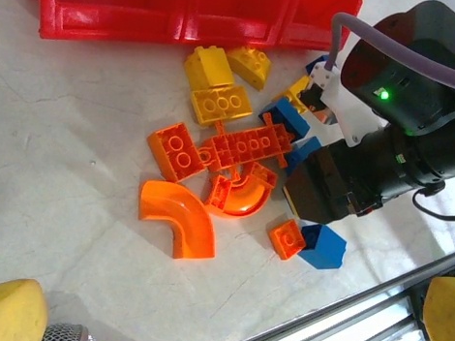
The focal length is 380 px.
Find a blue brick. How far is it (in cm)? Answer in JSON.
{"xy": [325, 246], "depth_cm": 38.8}
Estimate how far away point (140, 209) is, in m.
0.32
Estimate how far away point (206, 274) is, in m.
0.34
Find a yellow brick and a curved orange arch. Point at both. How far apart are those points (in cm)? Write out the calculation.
Yellow brick: at (207, 67), depth: about 36.5 cm
Curved orange arch: at (166, 201), depth: about 32.4 cm
Difference across the image: about 12.8 cm
Depth difference = 36.5 - 32.4 = 4.1 cm
Distance = sqrt(difference across the image^2 + depth difference^2) = sqrt(12.8^2 + 4.1^2) = 13.4 cm
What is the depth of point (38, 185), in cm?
28.4
